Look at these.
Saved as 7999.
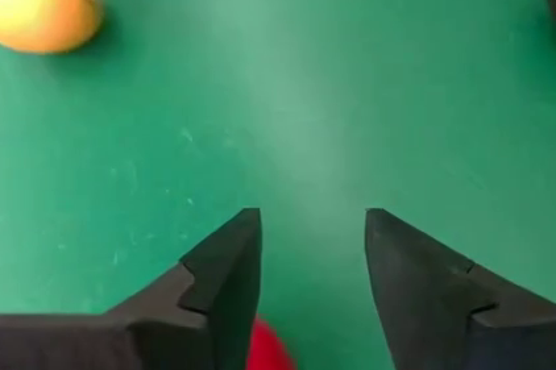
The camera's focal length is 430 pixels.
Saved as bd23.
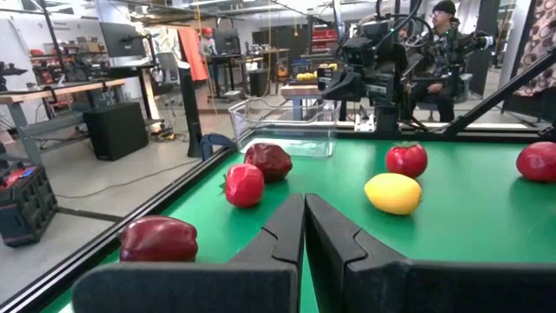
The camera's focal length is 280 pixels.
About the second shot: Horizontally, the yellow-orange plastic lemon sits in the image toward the right.
